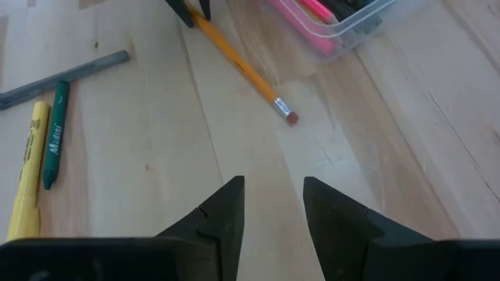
Report the yellow marker at (25, 219)'s offset above or below the gripper's aim line in the gripper frame.
Down by 2.1 inches

For the green marker at (58, 114), what's the left/right correction for the gripper?
Left by 6.4 inches

How far away along the pointing direction is the yellow marker at (25, 219) from the gripper fingertips?
1.8 inches

need to line the fingers up with the yellow marker at (25, 219), which way, left or right?
Left

